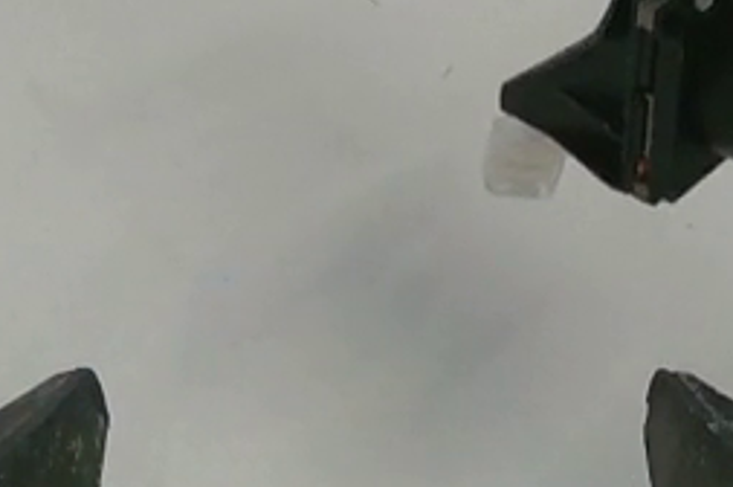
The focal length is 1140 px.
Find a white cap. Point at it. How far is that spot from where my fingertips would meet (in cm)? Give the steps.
Where the fingertips would meet: at (373, 392), depth ≈ 14.9 cm
White cap: at (525, 163), depth ≈ 53.8 cm
Forward = object depth − fingertip depth = 53.8 − 14.9 = 38.9 cm
Right of the fingertips ≈ 6.8 cm
Down from the fingertips ≈ -6.3 cm
Straight-line distance = √(forward² + right² + down²) = √(38.9² + 6.8² + (-6.3)²) = 40.0 cm
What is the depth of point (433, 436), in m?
0.569
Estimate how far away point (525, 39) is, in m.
0.729
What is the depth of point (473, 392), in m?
0.588
